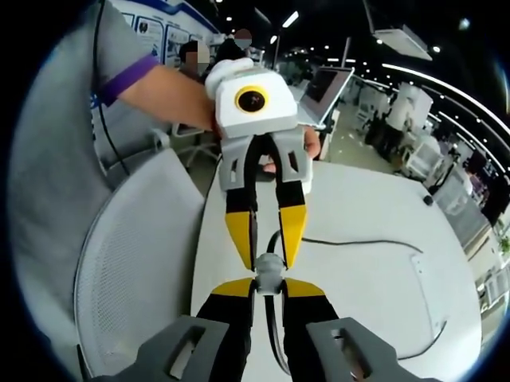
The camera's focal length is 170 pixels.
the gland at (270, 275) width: 1.7cm
